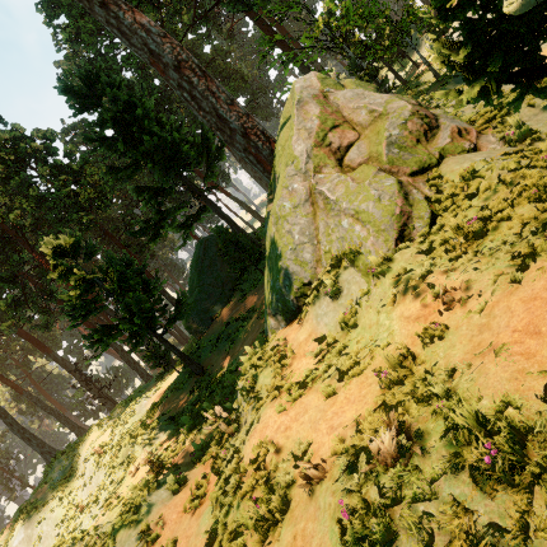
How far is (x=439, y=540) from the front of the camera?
3.74 m

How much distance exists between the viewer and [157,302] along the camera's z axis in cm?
1694

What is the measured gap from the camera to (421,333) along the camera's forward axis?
601cm

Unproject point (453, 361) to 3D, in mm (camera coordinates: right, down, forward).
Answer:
(2209, 1062, 5158)

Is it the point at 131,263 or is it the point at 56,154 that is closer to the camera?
the point at 131,263

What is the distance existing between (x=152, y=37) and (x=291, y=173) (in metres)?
8.73

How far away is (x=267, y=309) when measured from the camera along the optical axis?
12157 millimetres

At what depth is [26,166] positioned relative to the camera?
3108 cm

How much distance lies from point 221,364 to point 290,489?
11507 millimetres

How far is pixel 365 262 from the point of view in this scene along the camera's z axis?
8.25 m

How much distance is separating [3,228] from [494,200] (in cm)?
3515

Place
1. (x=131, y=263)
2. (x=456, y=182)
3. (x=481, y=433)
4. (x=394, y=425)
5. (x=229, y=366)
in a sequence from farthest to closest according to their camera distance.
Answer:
(x=131, y=263) → (x=229, y=366) → (x=456, y=182) → (x=394, y=425) → (x=481, y=433)

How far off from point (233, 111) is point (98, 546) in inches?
566

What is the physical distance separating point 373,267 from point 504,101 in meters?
5.92

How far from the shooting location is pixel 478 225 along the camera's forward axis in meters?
6.72

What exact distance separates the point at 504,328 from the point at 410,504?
2.23m

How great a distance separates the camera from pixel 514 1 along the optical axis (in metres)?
26.1

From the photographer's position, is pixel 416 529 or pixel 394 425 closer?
pixel 416 529

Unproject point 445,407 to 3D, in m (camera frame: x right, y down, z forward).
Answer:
(1.76, 1.35, 4.34)

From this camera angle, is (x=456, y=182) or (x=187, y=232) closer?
(x=456, y=182)

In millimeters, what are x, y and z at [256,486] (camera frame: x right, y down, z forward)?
(-282, 3391, 6884)

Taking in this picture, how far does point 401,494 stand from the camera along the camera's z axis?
409cm

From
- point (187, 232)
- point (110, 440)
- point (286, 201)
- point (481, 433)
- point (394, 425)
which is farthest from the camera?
point (110, 440)
